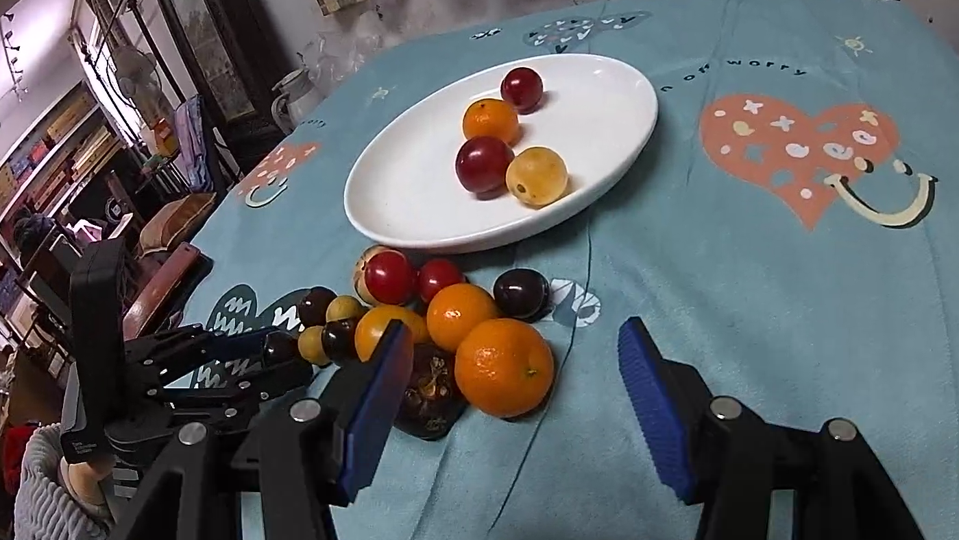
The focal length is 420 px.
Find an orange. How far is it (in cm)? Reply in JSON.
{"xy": [502, 364], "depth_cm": 16.5}
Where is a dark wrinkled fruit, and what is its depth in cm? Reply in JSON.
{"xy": [430, 407], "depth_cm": 17.5}
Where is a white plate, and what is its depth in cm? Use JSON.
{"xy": [407, 197], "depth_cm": 33.7}
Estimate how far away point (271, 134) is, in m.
1.439
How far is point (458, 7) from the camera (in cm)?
112.2
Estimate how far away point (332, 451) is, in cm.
6.5
